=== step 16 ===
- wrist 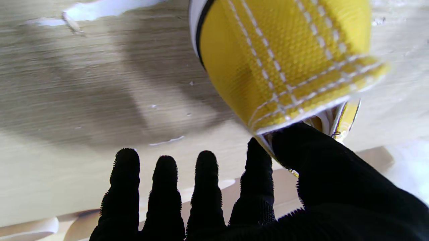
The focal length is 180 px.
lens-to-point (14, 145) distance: 147 mm
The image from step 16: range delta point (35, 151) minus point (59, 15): 82 mm
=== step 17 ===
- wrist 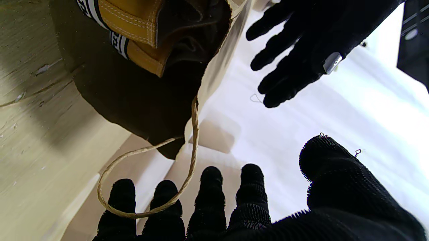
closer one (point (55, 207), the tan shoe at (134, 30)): the tan shoe at (134, 30)
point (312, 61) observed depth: 148 mm
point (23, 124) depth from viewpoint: 174 mm
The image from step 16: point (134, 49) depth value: 100 mm
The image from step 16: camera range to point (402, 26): 126 mm
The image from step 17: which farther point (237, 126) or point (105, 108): point (237, 126)
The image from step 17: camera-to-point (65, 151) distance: 266 mm
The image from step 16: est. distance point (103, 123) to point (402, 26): 234 mm
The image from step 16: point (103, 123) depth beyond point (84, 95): 28 mm
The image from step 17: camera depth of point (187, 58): 239 mm
